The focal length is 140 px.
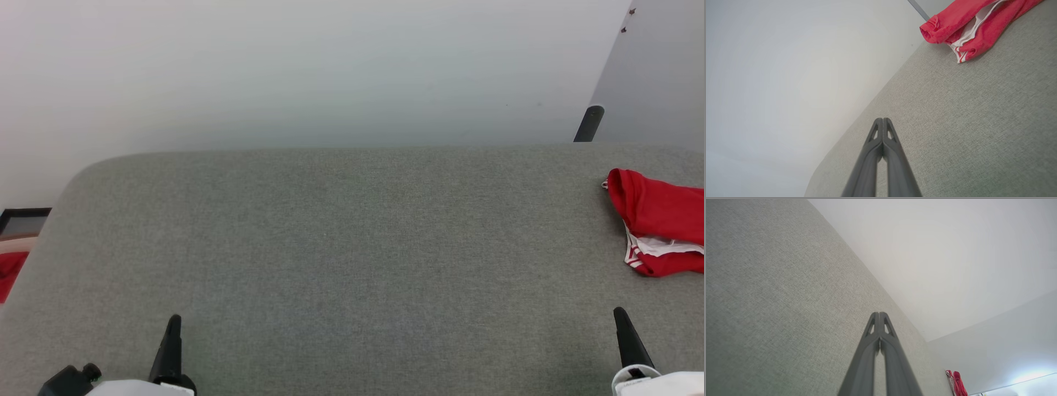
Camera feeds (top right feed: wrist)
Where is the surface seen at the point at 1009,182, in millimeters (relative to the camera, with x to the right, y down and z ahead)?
(113, 74, 111)

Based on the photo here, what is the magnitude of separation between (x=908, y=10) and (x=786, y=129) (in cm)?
85.4

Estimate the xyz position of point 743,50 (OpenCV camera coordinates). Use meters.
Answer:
(-0.509, -0.178, 0.476)

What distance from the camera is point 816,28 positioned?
20.68 inches

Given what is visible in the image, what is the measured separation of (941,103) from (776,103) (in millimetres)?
757

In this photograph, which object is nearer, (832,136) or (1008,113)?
(1008,113)

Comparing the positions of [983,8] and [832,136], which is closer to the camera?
[983,8]

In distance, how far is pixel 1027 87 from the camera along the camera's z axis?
131 mm

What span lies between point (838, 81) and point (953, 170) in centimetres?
59.2

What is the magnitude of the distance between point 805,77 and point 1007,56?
2.227 ft

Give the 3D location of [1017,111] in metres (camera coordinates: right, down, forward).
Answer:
(0.137, 0.013, 0.129)

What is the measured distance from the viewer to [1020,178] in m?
0.107

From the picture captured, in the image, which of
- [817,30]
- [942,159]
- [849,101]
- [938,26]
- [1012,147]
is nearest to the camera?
[1012,147]

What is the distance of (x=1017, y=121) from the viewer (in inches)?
4.93

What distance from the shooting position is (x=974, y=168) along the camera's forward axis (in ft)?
0.446

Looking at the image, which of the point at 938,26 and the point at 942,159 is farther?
the point at 938,26

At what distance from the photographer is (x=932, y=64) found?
0.276 m

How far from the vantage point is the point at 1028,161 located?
0.351 ft

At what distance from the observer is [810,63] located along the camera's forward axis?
1.927 feet

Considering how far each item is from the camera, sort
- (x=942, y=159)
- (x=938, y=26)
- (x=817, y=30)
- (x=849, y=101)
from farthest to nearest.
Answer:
(x=849, y=101), (x=817, y=30), (x=938, y=26), (x=942, y=159)

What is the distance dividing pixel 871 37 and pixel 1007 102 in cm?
53.1

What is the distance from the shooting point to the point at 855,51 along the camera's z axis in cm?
58.6

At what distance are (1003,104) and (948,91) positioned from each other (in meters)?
0.073
